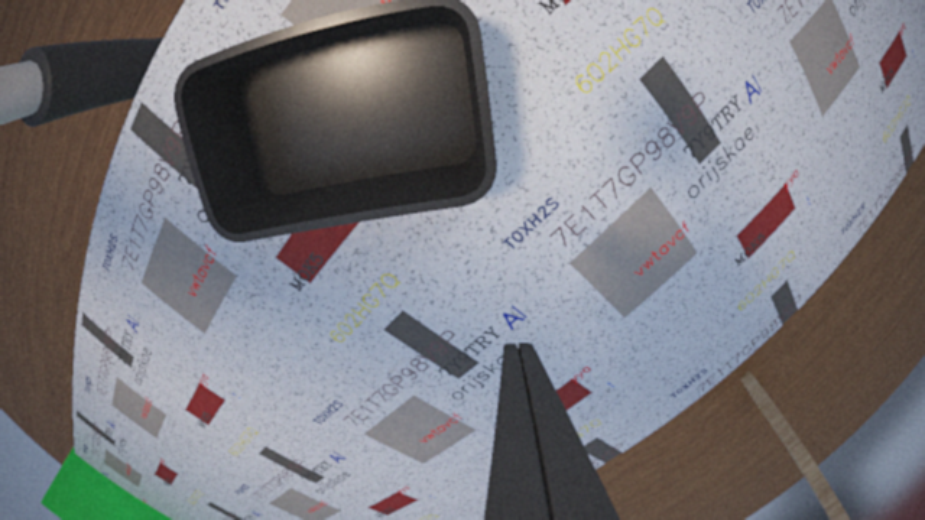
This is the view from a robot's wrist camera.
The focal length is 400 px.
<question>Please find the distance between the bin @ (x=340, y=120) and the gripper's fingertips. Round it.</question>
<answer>10 inches</answer>
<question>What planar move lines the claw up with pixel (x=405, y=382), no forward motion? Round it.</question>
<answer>3 inches left, 9 inches down</answer>
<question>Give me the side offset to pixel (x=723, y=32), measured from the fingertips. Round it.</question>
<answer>8 inches right</answer>
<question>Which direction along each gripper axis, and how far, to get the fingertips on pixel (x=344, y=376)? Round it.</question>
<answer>6 inches left, 9 inches down, 9 inches forward</answer>
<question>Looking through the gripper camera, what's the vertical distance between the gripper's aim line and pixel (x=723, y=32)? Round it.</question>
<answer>5 inches up</answer>
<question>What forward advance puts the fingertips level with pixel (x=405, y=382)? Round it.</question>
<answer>9 inches</answer>
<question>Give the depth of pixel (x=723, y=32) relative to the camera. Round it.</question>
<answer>10 inches</answer>
